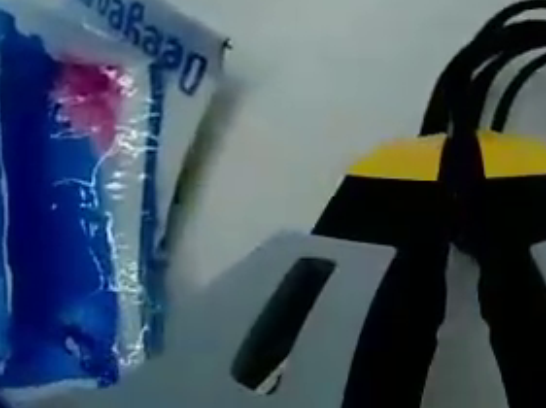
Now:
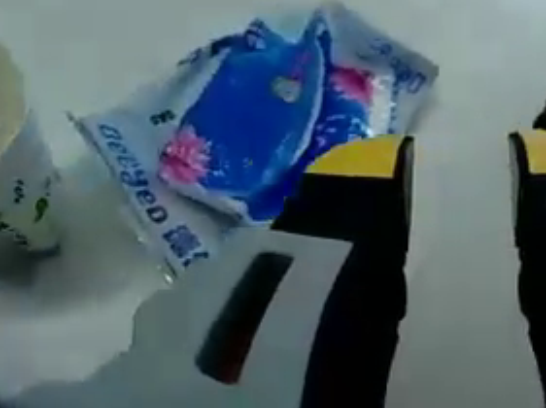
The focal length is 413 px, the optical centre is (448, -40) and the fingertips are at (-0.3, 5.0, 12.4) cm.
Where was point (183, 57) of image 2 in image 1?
out of view
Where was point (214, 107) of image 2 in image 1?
out of view
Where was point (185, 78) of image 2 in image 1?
out of view
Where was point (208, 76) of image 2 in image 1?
out of view
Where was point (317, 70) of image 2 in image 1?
out of view
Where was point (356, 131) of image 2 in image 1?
[86, 203]
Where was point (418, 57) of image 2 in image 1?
[190, 23]
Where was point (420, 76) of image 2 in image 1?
[198, 58]
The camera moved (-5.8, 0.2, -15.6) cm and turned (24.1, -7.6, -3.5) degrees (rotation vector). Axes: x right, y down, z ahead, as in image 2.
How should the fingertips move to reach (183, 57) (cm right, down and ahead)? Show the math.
In image 1: out of view, so can't triangulate
Depth by eye ≈ 21.8 cm
Right of the camera ≈ -16.9 cm
Down from the camera ≈ 6.2 cm
Offset = (right, down, depth) - fingertips = (-16.9, 6.2, 21.8) - (-0.3, 5.0, 12.4) = (-16.6, 1.2, 9.4) cm
Between the fingers? no
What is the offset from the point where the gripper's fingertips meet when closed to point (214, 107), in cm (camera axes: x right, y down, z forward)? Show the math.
In image 1: out of view, so can't triangulate
Depth by eye ≈ 18.3 cm
Right of the camera ≈ -12.4 cm
Down from the camera ≈ 7.8 cm
Offset = (right, down, depth) - fingertips = (-12.4, 7.8, 18.3) - (-0.3, 5.0, 12.4) = (-12.1, 2.8, 5.9) cm
Between the fingers? no
